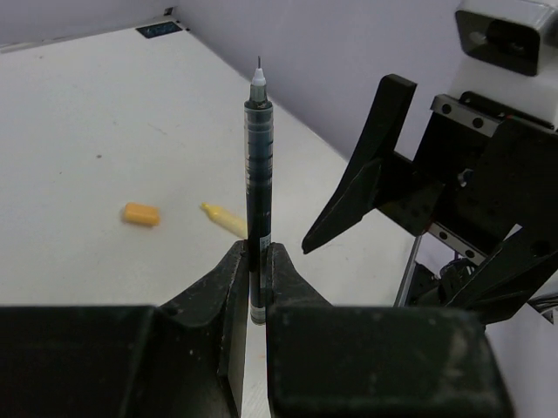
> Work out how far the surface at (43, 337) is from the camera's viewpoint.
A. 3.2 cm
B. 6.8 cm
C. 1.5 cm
A
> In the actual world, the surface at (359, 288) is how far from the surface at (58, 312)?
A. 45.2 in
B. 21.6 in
B
